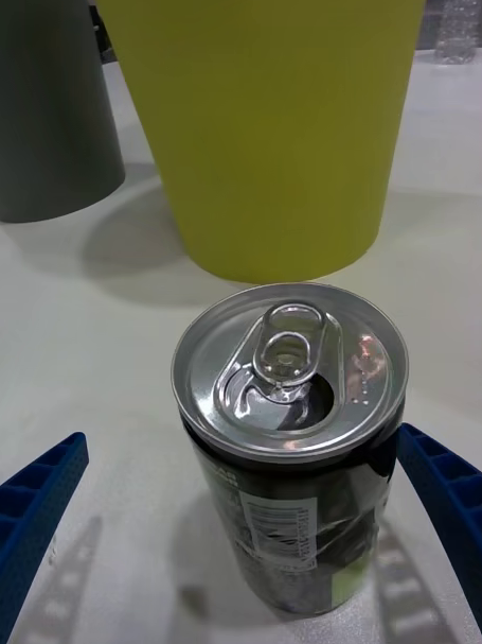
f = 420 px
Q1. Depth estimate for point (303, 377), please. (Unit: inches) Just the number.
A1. 3.4

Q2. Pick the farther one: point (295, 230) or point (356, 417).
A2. point (295, 230)

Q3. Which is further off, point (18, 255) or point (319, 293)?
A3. point (18, 255)

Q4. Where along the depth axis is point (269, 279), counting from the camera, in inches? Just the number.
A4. 11.0

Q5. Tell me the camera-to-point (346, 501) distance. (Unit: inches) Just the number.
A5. 3.5

